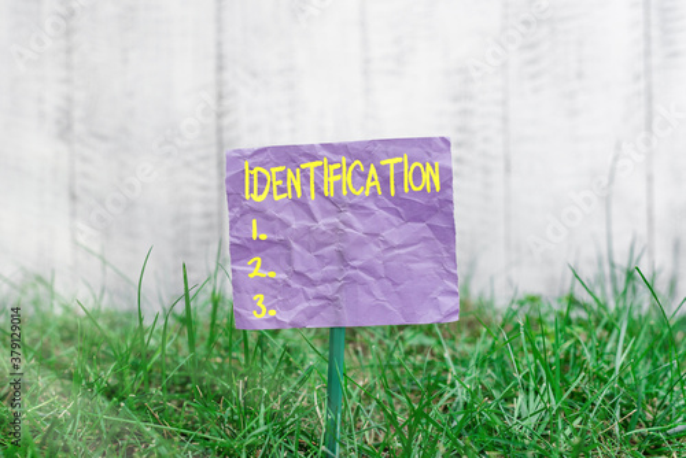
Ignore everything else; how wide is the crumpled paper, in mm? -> 140 millimeters
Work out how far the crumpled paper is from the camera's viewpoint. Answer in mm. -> 415 millimeters
